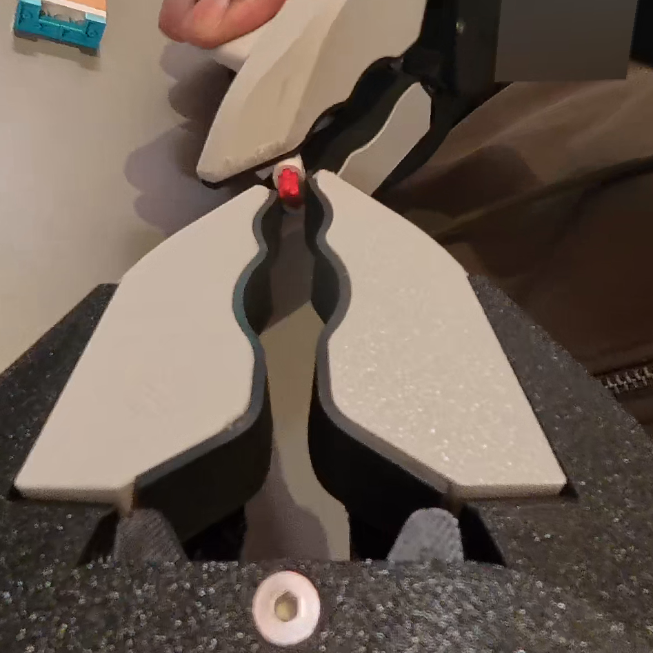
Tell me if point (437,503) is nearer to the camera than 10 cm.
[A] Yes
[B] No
[A] Yes
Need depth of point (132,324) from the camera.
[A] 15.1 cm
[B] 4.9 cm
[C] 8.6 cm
[C] 8.6 cm
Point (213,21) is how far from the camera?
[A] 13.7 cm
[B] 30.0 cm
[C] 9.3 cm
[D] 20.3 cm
[A] 13.7 cm
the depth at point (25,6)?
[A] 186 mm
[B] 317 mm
[A] 186 mm
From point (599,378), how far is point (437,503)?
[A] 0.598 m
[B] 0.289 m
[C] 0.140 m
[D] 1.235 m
[C] 0.140 m
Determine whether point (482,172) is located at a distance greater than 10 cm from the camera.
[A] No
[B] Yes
[B] Yes
